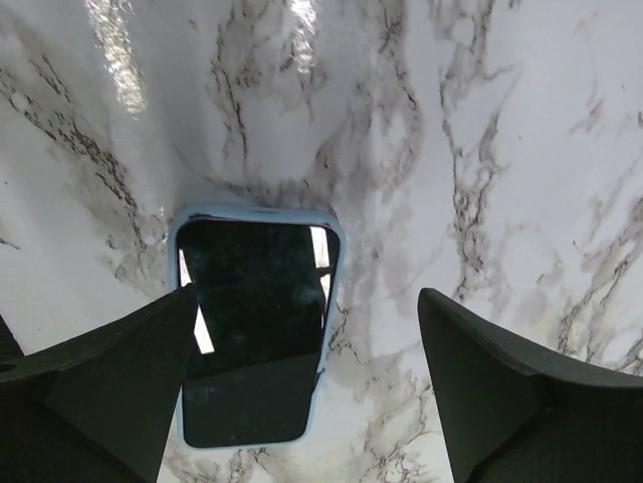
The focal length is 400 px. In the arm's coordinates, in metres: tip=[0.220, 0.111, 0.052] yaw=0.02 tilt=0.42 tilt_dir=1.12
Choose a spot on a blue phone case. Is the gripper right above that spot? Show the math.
Blue phone case: at (231, 211)
Going straight down, the gripper lands at: (296, 259)
Gap right in the picture ≈ -0.026 m
Gap up in the picture ≈ 0.024 m
Picture right, in the arm's axes = (cos(yaw), sin(yaw)) = (cos(0.02), sin(0.02)) = (1.000, 0.020)
Picture up, in the arm's axes = (-sin(yaw), cos(yaw)) = (-0.020, 1.000)
Move = gap right * picture right + gap up * picture up = -0.026 * (1.000, 0.020) + 0.024 * (-0.020, 1.000) = (-0.026, 0.023) m
Goal = tip + move = (0.220, 0.111) + (-0.026, 0.023) = (0.194, 0.134) m
Distance to move = sqrt((-0.026)^2 + 0.023^2) = 0.035 m
Lined up (within 0.02 m)? 0.035 >= 0.02, so no
